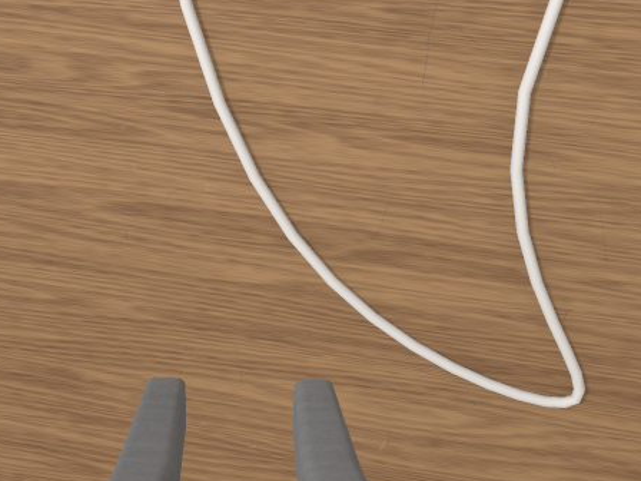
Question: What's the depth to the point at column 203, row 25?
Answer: About 344 millimeters.

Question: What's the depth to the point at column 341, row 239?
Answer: About 379 millimeters.

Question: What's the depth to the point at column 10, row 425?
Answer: About 433 millimeters.

